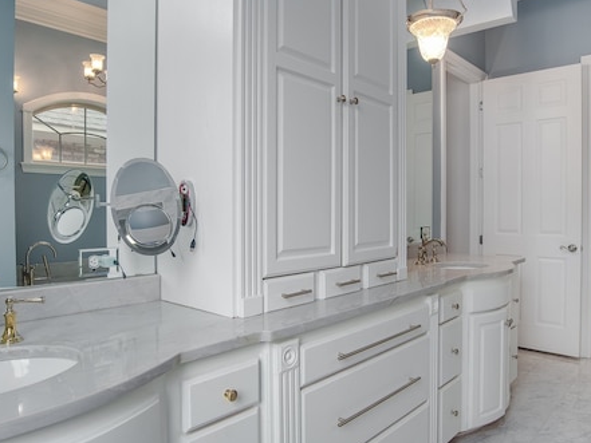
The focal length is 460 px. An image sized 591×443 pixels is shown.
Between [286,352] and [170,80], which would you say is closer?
[286,352]

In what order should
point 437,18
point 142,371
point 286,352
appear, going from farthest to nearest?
point 437,18
point 286,352
point 142,371

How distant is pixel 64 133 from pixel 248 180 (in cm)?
70

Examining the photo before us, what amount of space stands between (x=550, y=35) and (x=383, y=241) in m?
3.03

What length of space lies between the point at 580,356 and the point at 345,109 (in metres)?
3.21

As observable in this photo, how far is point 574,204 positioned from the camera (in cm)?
363

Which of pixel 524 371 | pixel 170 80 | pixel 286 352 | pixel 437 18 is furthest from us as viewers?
pixel 524 371

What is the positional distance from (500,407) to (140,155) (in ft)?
7.27

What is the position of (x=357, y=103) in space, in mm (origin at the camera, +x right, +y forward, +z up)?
(253, 1877, 483)

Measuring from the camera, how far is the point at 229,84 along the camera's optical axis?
57.8 inches

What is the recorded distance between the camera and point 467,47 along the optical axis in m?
3.90

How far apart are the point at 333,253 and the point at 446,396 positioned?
3.17ft

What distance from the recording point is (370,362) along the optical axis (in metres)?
1.68

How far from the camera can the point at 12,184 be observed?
4.83ft

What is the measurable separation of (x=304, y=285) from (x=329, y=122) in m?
0.62

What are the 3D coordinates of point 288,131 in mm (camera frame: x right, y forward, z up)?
(-22, 1606, 314)

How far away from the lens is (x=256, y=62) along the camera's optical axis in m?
1.49

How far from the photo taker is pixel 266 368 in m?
1.34

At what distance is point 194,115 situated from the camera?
5.28ft

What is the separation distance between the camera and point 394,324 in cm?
179

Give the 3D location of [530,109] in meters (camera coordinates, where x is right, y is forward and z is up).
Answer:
(1.97, 3.83, 0.95)

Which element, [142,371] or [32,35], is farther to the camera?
[32,35]
